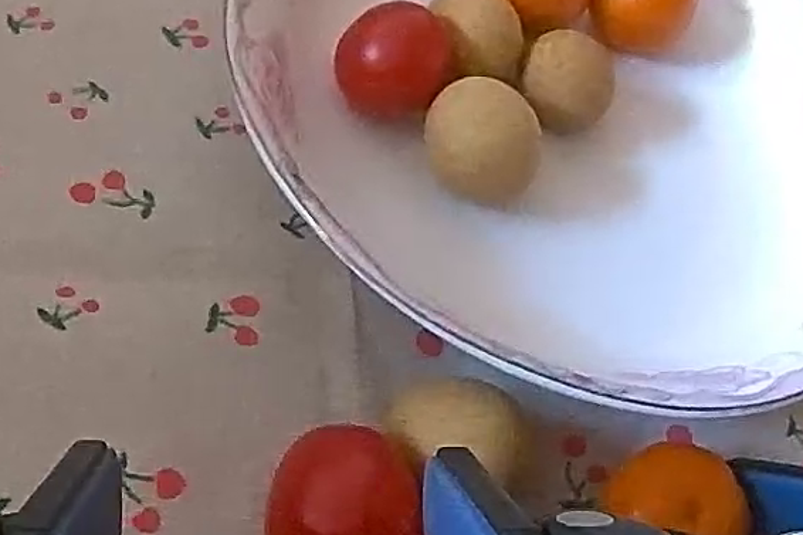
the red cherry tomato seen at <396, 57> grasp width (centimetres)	2.8
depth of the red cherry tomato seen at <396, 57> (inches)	9.5
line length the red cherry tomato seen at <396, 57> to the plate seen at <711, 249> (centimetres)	9.4
